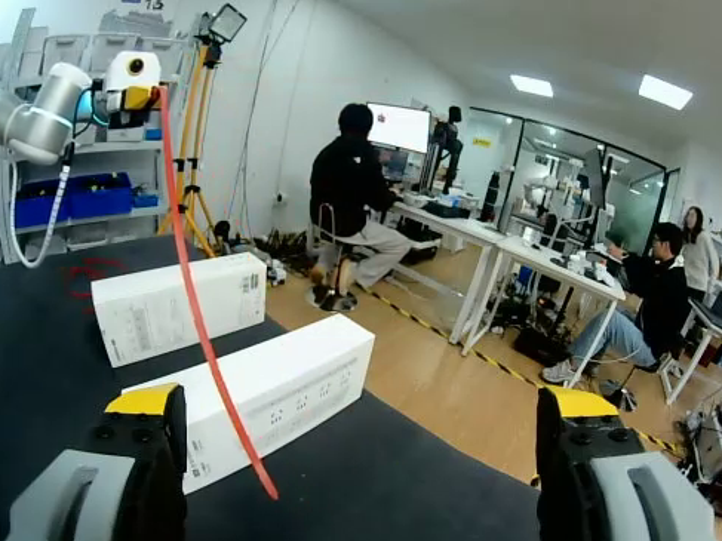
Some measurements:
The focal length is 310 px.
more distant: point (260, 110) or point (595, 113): point (595, 113)
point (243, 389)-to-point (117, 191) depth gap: 1.10 m
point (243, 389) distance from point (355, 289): 2.20 m
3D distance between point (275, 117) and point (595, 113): 4.65 m
